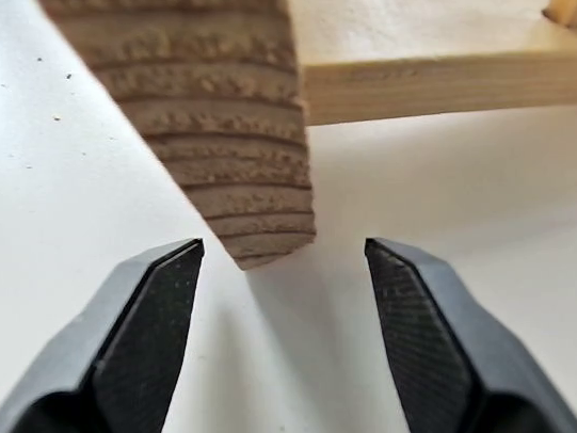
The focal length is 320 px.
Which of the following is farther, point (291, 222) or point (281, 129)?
point (291, 222)

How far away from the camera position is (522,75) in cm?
9.7

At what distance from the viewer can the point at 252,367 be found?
9.3cm

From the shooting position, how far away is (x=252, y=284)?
105 millimetres

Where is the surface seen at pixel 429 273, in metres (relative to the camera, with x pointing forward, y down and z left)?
(0.067, 0.012, -0.030)

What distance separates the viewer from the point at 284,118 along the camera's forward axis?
0.200ft

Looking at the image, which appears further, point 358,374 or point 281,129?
point 358,374

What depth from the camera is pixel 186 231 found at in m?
0.114

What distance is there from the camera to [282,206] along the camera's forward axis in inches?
3.23

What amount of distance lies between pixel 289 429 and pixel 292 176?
0.066 m

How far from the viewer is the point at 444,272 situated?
67 millimetres

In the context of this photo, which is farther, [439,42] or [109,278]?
[439,42]

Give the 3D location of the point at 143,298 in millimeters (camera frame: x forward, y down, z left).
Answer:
(65, 16, 29)

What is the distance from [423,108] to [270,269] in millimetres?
70

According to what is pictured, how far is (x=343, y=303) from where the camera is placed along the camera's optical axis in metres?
0.099

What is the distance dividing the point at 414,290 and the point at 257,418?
56 millimetres

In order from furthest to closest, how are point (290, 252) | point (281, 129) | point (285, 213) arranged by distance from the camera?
point (290, 252) → point (285, 213) → point (281, 129)

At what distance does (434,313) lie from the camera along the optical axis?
0.194ft

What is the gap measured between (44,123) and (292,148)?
130mm

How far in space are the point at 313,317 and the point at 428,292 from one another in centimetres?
4.4

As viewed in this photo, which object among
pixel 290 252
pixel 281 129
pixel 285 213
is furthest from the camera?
pixel 290 252

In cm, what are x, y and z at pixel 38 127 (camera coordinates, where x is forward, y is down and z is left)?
(14.0, -3.7, 10.4)
